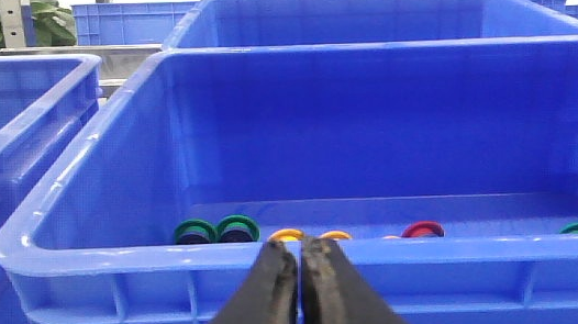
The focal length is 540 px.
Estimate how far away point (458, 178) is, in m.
0.54
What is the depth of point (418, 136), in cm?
52.2
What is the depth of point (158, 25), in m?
1.39
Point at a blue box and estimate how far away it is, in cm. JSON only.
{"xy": [411, 17], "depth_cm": 78.0}
